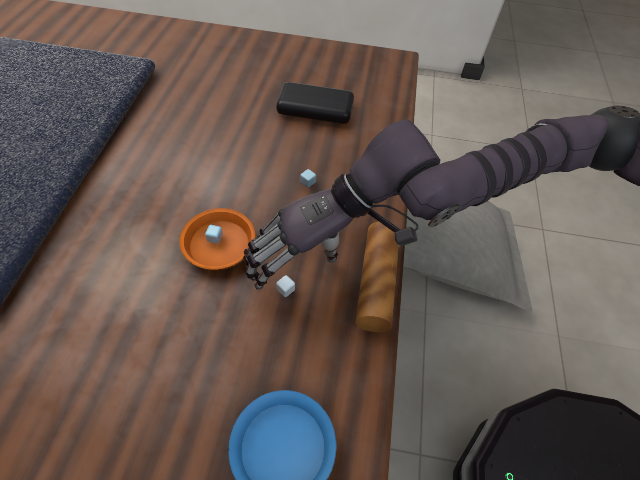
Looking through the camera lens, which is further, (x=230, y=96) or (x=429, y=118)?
(x=429, y=118)

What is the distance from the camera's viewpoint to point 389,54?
1.136 meters

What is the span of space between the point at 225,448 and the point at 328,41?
3.240 ft

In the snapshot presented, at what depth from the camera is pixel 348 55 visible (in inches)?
44.27

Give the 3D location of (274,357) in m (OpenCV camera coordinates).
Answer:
(-0.069, 0.177, 0.668)

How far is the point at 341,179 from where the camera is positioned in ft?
1.976

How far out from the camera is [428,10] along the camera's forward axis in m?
2.098

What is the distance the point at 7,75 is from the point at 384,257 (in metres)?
0.911

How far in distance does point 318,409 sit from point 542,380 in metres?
1.112

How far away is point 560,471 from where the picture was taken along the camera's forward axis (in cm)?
104.1

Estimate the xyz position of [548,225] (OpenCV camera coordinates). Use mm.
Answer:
(924, -59, 1791)

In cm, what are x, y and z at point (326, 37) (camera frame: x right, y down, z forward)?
(3.4, -105.0, 229.4)

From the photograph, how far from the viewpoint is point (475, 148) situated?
202.9 centimetres

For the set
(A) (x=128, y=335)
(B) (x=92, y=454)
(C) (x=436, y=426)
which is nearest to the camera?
(B) (x=92, y=454)

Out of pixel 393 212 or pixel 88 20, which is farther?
pixel 88 20

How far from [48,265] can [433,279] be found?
124.2cm

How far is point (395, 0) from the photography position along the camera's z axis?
6.845ft

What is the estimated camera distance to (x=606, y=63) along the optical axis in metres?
2.473

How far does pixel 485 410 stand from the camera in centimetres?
136.2

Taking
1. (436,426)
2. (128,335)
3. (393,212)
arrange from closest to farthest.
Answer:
(128,335), (393,212), (436,426)

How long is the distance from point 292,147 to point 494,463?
86.8cm

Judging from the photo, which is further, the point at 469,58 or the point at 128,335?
the point at 469,58

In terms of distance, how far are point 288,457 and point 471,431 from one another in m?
0.932
